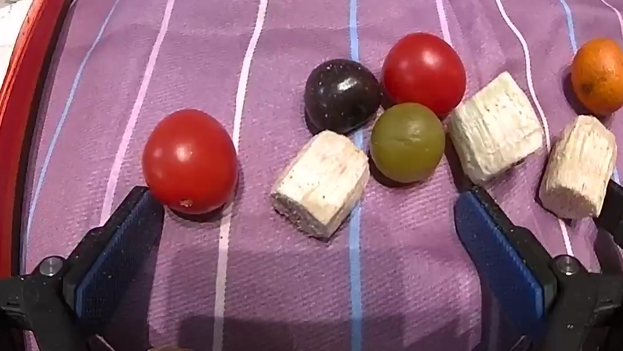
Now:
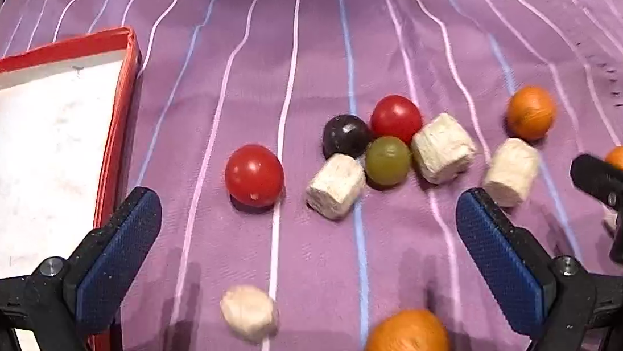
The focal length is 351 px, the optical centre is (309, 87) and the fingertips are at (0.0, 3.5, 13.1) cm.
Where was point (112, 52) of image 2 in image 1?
out of view
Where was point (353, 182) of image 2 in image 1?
[350, 185]
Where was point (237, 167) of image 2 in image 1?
[160, 152]
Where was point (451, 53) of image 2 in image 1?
out of view
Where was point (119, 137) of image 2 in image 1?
[22, 90]
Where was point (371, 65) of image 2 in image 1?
out of view
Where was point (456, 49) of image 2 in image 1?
out of view
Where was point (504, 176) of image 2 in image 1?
[577, 179]
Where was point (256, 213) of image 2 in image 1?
[194, 222]
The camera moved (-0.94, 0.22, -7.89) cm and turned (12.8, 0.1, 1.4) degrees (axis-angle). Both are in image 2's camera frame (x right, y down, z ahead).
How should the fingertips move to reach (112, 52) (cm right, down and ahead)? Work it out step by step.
Same point in image 1: out of view, so can't triangulate
Estimated depth ≈ 26.9 cm
Right of the camera ≈ -17.1 cm
Down from the camera ≈ -3.0 cm
Offset = (right, down, depth) − fingertips = (-17.1, -3.0, 26.9) − (0.0, 3.5, 13.1) = (-17.1, -6.5, 13.8) cm
If I closed now, would that point be between the fingertips? no
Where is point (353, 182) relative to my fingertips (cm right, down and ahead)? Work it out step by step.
Same point in image 1: (350, 185)
Lens distortion: small
Without the rotation = (350, 185) rotated by (-12.8, -0.1, -1.4) degrees = (357, 276)
Disparity in y = 276 − 182 = 94 px
Pixels from centre = 276 − 87 = 189 px
Depth = (focal length × move down − pixels from centre × move ahead) / disparity = (351 × 0.22 − 189 × (-7.89)) / 94 = (77.22 − (-1491.21)) / 94 = 1568.43 / 94 = 16.7 cm
Right of the camera ≈ 2.2 cm
Down from the camera ≈ 4.7 cm
Offset = (right, down, depth) − fingertips = (2.2, 4.7, 16.7) − (0.0, 3.5, 13.1) = (2.2, 1.2, 3.6) cm
If I closed now, would that point be between the fingertips? no
